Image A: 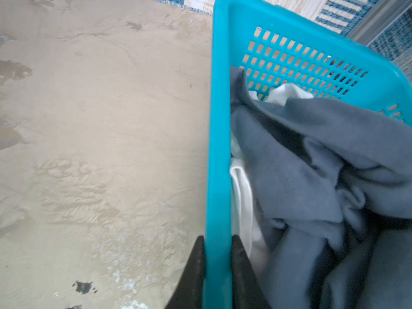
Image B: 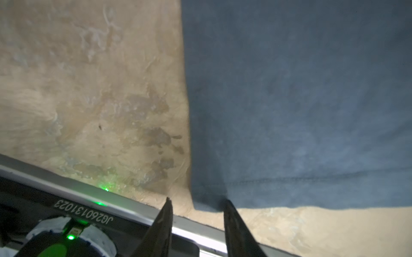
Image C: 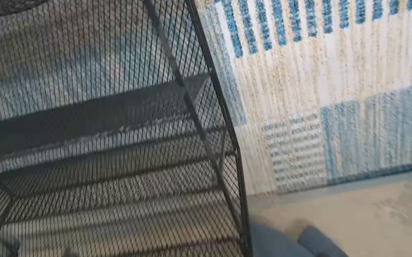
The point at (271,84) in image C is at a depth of 330 millimetres.
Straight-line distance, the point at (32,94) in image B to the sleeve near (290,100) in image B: 144 millimetres.
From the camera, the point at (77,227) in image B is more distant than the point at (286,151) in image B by 26 millimetres.
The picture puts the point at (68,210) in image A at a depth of 186 millimetres.
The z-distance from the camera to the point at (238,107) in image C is 349 millimetres.
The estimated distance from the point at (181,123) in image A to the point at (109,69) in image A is 122 millimetres.
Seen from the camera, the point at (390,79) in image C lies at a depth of 325 millimetres.
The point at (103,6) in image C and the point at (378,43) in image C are 272 millimetres apart.
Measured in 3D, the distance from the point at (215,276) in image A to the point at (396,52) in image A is 440 millimetres.
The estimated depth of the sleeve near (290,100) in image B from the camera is 74 millimetres.
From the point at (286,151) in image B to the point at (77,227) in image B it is 159 millimetres.
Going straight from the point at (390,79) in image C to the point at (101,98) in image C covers 311 millimetres.
